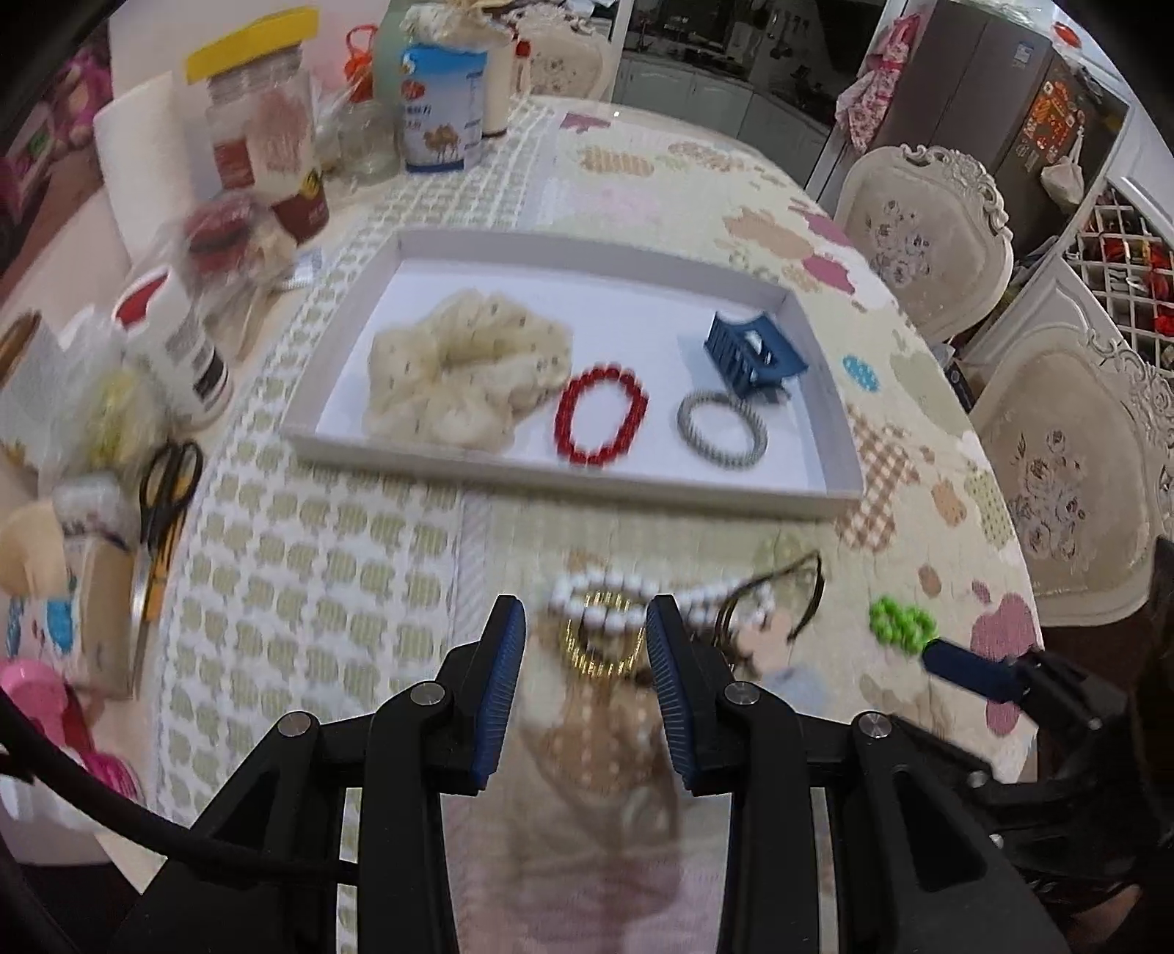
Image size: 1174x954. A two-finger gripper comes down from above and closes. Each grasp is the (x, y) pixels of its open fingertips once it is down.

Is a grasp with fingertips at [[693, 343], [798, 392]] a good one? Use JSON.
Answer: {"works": true}

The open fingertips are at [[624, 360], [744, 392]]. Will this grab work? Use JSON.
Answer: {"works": false, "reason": "finger_hits_object"}

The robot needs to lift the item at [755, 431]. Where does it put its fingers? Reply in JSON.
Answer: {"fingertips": [[694, 353], [802, 398]]}

